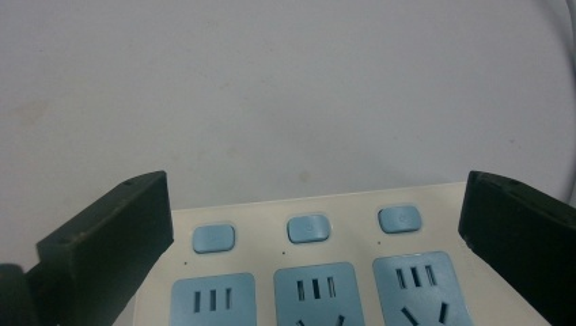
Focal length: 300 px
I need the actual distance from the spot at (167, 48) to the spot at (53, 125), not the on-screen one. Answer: 9.6 cm
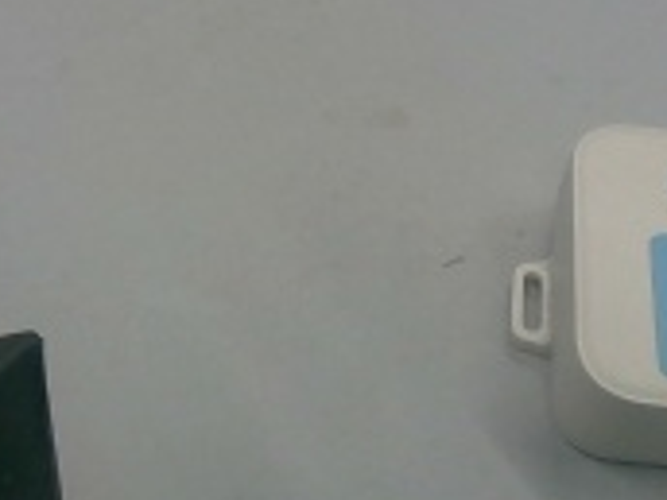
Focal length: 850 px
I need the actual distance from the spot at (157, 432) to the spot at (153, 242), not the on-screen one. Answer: 5.1 cm
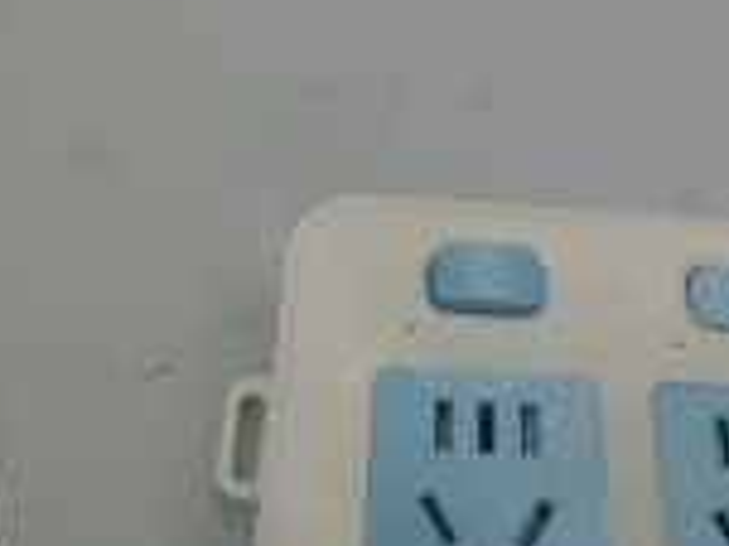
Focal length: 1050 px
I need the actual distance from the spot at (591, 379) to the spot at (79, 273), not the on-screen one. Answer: 9.8 cm
